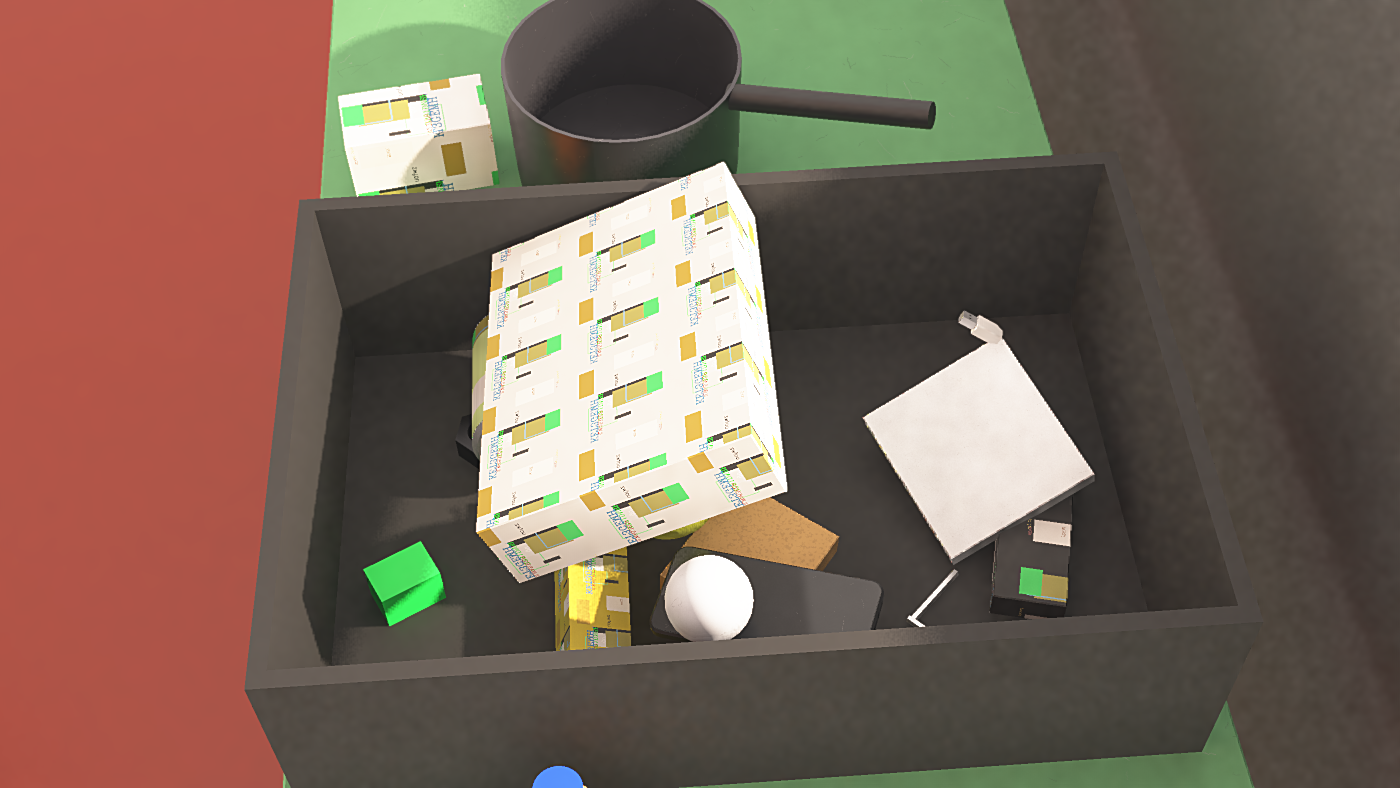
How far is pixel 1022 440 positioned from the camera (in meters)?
1.23

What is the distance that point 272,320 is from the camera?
7.910ft

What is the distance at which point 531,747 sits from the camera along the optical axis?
3.510 feet

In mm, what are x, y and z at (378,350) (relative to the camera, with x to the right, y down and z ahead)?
(-257, -35, 1356)

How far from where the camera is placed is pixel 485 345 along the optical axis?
126.9 centimetres

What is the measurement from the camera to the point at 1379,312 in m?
1.14

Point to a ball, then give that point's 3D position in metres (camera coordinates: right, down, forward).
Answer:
(708, 599), at (0.005, 0.128, 1.059)

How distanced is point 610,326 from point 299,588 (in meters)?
0.27

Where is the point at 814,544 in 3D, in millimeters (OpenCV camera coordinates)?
(78, 103, 1164)

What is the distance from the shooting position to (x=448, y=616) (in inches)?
47.65

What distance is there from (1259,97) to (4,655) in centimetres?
159.4

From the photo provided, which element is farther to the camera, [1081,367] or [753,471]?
[1081,367]

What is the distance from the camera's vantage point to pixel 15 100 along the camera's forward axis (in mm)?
2707

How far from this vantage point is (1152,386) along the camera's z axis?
1159 millimetres

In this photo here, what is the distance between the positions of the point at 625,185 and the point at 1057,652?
0.46 m

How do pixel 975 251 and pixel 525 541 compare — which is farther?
pixel 975 251

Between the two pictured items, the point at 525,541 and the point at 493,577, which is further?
the point at 493,577

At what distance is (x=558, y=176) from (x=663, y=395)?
0.39 metres
